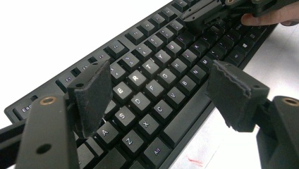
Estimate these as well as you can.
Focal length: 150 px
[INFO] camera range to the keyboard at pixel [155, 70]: 0.152 meters
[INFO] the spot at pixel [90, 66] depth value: 0.096 meters
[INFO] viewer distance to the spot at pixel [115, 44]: 0.160 meters
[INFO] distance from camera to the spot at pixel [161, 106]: 0.138 meters
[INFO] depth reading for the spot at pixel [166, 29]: 0.178 meters
